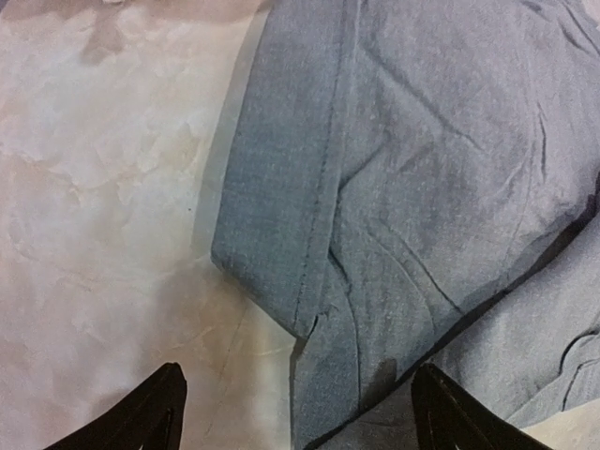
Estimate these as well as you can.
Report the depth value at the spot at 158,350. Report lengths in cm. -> Maybe 11.1 cm.
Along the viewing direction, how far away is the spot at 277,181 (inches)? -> Maybe 4.5 in.
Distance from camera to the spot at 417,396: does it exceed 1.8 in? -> Yes
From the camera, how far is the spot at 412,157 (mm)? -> The camera is 119 mm from the spot at 412,157.
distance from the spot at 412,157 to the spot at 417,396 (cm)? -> It comes to 8.8 cm.
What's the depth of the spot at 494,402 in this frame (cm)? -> It's about 10.1 cm away.
